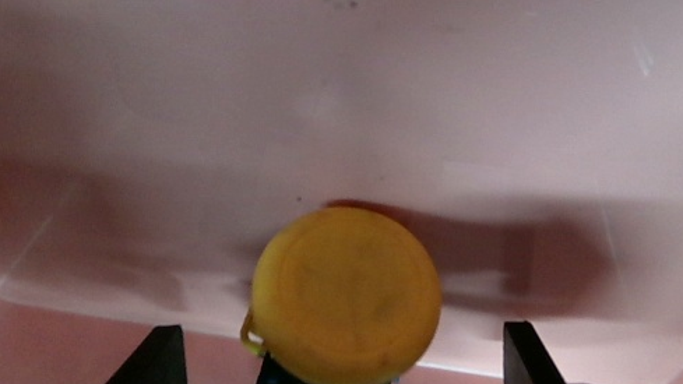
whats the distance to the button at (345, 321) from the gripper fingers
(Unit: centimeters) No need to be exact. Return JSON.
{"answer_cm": 6}
